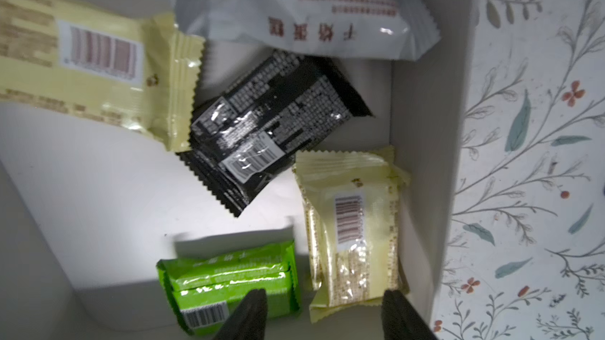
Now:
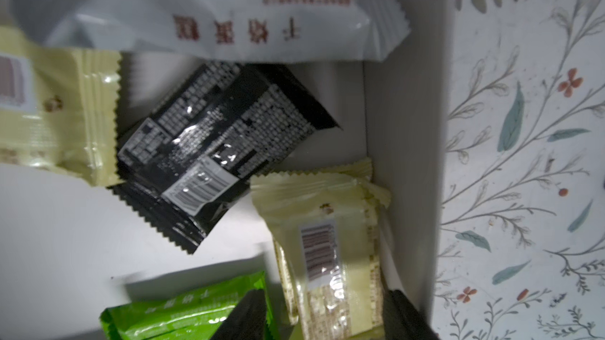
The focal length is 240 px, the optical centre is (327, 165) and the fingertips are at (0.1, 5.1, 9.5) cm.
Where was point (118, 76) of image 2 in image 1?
[199, 62]
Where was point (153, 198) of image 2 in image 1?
[210, 166]
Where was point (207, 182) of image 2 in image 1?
[260, 154]
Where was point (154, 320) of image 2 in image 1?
[200, 273]
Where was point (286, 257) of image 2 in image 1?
[318, 223]
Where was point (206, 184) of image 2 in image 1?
[259, 155]
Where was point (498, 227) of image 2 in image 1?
[503, 222]
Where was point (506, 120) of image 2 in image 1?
[514, 123]
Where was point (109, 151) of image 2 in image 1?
[184, 122]
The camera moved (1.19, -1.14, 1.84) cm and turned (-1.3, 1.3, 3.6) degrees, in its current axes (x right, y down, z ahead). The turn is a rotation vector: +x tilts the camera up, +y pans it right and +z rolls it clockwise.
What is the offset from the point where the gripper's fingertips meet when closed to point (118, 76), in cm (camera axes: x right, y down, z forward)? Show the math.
In image 1: (199, 62)
Lens distortion: small
With the camera's turn undone = (199, 62) rotated by (1.3, -1.3, -3.6) degrees = (184, 63)
Parallax in x = 184 - 118 = 66 px
Pixels from centre = 184 - 327 = -143 px
Depth = (focal length * move right - pixels from centre * move ahead) / parallax = (240 * 1.19 - (-143) * 1.84) / 66 = (285.6 - (-263.12)) / 66 = 548.72 / 66 = 8.3 cm
Right of the camera: about -7.3 cm
Down from the camera: about -2.9 cm
Offset = (right, down, depth) - fingertips = (-7.3, -2.9, 8.3) - (0.1, 5.1, 9.5) = (-7.4, -8.0, -1.2) cm
Between the fingers? no
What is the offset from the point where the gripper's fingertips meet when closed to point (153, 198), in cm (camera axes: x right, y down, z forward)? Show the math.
In image 1: (210, 166)
Lens distortion: small
With the camera's turn undone = (210, 166) rotated by (1.3, -1.3, -3.6) degrees = (203, 168)
Parallax in x = 203 - 153 = 50 px
Pixels from centre = 203 - 327 = -124 px
Depth = (focal length * move right - pixels from centre * move ahead) / parallax = (240 * 1.19 - (-124) * 1.84) / 50 = (285.6 - (-228.16)) / 50 = 513.76 / 50 = 10.3 cm
Right of the camera = (x - centre x) * depth / focal length = (153 - 327) * 10.3 / 240 = -7.5 cm
Down from the camera = (y - centre y) * depth / focal length = (198 - 165) * 10.3 / 240 = 1.4 cm
Offset = (right, down, depth) - fingertips = (-7.5, 1.4, 10.3) - (0.1, 5.1, 9.5) = (-7.6, -3.7, 0.8) cm
Between the fingers? no
